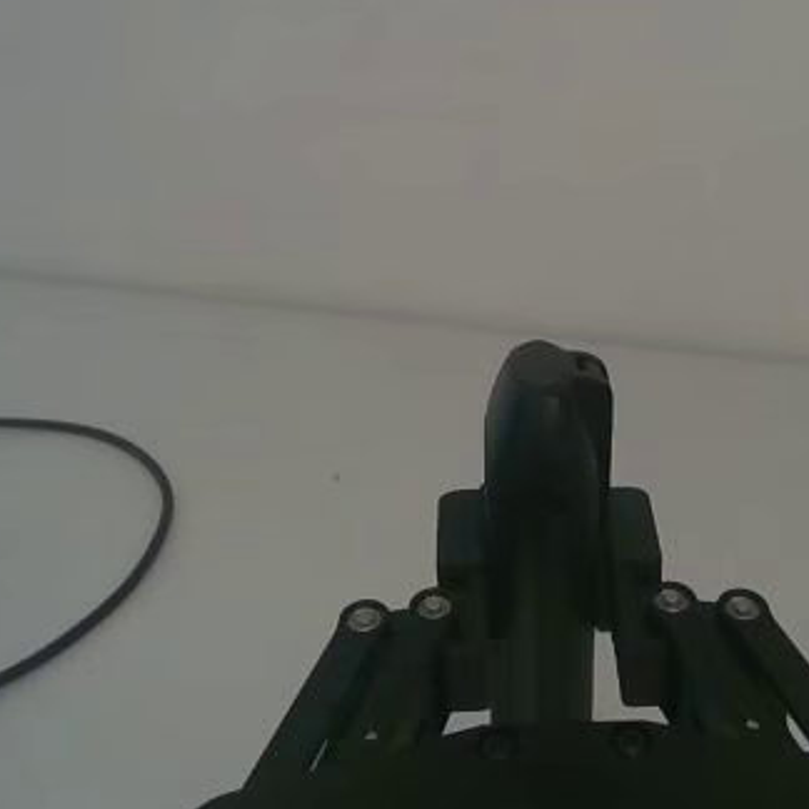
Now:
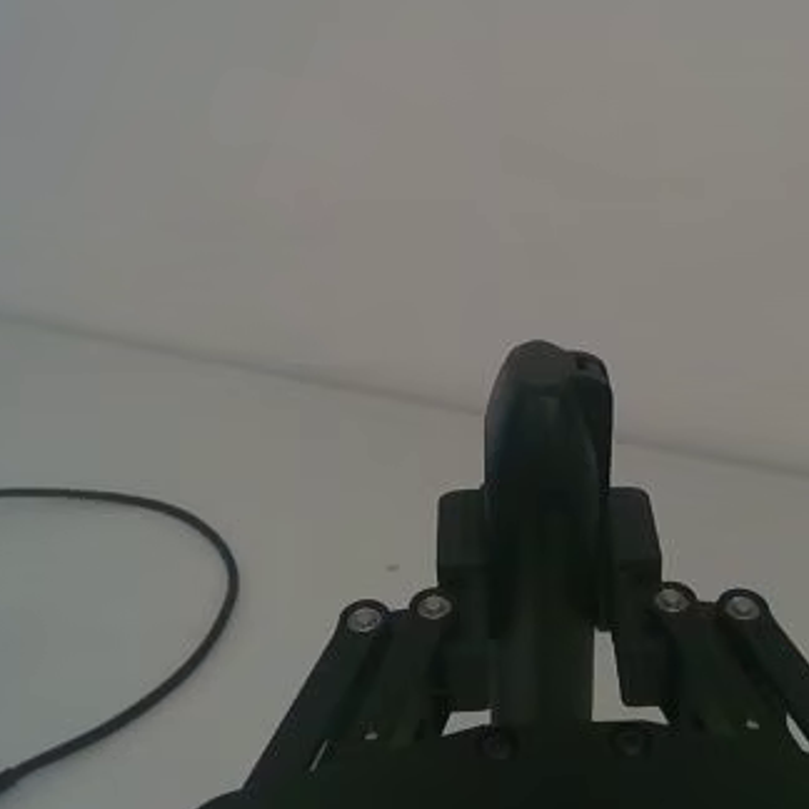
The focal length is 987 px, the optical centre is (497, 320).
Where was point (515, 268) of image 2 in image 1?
[452, 170]
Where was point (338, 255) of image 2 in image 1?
[262, 164]
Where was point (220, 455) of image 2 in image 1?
[146, 377]
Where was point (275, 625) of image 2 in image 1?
[217, 544]
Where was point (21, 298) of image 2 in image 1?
out of view
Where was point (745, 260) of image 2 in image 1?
[691, 153]
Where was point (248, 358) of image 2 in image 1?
[170, 278]
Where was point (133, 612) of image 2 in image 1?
[61, 540]
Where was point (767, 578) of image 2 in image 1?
[725, 472]
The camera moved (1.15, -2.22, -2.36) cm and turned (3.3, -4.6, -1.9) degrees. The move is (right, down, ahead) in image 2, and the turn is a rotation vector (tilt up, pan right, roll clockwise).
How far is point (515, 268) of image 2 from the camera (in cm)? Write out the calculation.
Same point in image 1: (452, 170)
Lens distortion: small
Without the rotation = (452, 170) rotated by (-3.3, 4.6, 1.9) degrees = (535, 228)
Disparity in y = 228 - 268 = -40 px
Pixels from centre = 228 - 320 = -92 px
Depth = (focal length * move down - pixels from centre * move ahead) / disparity = (987 * (-2.22) - (-92) * (-2.36)) / (-40) = (-2191.14 - 217.12) / (-40) = -2408.26 / (-40) = 60.2 cm
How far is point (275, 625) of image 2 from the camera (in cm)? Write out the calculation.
Same point in image 1: (217, 544)
Lens distortion: small
Without the rotation = (217, 544) rotated by (-3.3, 4.6, 1.9) degrees = (289, 591)
Disparity in y = 591 - 625 = -34 px
Pixels from centre = 591 - 320 = 271 px
Depth = (focal length * move down - pixels from centre * move ahead) / disparity = (987 * (-2.22) - 271 * (-2.36)) / (-34) = (-2191.14 - (-639.56)) / (-34) = -1551.58 / (-34) = 45.6 cm
